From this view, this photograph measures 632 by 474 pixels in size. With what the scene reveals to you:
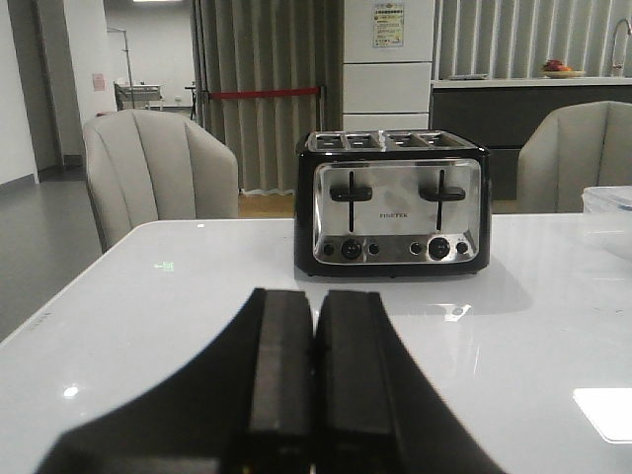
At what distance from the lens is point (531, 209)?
1.667 m

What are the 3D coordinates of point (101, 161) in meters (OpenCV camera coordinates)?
(-0.637, -0.158, 1.439)

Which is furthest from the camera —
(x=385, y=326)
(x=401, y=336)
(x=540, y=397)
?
(x=401, y=336)

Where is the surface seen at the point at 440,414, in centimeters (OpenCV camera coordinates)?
(1.9, 3.0, 7.5)

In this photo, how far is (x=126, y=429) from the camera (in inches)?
2.53

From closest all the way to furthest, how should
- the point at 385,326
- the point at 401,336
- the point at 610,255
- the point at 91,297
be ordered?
the point at 385,326
the point at 401,336
the point at 91,297
the point at 610,255

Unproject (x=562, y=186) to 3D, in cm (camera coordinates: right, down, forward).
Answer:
(83.7, -9.9, 166.4)

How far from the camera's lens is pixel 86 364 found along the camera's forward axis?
0.477m

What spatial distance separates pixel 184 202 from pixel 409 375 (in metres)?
1.640

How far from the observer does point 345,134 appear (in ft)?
2.592

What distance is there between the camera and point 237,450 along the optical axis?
68mm

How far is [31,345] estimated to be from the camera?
515 millimetres

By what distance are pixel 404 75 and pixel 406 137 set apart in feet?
8.876

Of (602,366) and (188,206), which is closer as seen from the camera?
(602,366)

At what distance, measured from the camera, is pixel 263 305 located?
0.109 metres

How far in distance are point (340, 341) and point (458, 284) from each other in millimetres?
578

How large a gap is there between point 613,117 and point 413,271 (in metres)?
1.349

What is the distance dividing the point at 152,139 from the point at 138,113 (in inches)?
3.82

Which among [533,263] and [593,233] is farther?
[593,233]

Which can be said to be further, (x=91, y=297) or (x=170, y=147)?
(x=170, y=147)

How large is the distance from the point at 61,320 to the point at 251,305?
545mm

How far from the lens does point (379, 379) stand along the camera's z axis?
0.269 feet

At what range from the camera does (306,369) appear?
0.287 ft
